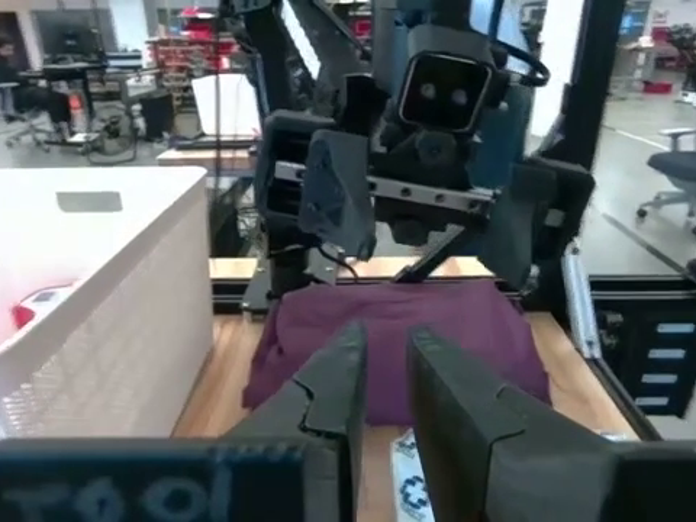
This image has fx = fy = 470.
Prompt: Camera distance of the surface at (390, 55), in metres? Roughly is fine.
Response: Its depth is about 0.31 metres.

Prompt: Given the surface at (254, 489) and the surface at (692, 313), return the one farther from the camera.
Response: Probably the surface at (692, 313).

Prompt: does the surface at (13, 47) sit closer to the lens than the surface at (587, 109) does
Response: nope

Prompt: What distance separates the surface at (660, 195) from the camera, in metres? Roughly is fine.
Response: Estimated at 3.62 metres.

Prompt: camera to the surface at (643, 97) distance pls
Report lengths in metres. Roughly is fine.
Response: 5.26 metres or so.

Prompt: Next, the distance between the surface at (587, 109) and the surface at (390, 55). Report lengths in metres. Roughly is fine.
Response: Straight line: 0.35 metres.

